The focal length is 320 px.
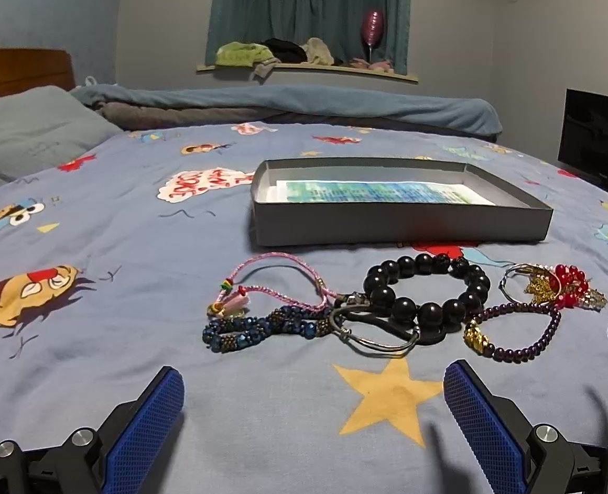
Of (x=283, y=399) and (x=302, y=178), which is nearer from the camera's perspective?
(x=283, y=399)

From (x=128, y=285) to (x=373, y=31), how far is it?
118.08 inches

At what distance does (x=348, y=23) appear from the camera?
2456 millimetres

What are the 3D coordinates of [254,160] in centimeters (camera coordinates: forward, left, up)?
(56.3, 8.9, 15.6)

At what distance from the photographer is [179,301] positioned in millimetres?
184

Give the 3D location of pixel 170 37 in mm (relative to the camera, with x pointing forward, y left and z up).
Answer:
(1869, 987, 1571)

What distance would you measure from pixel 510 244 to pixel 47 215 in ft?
1.759

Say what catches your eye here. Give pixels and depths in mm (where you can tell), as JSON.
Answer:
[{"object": "purple bead bracelet", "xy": [518, 337]}, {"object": "pink cord bracelet", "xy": [261, 282]}, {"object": "open grey box", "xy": [398, 224], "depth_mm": 252}, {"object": "black bead bracelet", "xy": [429, 293]}, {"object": "blue beaded bracelet", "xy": [261, 332]}]

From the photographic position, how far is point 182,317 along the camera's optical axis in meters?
0.170

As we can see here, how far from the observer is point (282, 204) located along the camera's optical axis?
0.239 m

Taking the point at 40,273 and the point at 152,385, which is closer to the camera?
the point at 152,385

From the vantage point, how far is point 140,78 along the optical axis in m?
1.983

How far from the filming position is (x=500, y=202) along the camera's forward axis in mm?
351

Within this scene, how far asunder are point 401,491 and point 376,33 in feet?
10.132

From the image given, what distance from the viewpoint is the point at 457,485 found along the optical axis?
84 millimetres

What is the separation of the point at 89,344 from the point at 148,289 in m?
0.063

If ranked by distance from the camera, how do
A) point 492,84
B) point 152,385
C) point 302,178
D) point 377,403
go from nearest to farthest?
point 152,385
point 377,403
point 302,178
point 492,84

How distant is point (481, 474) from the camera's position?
0.282ft
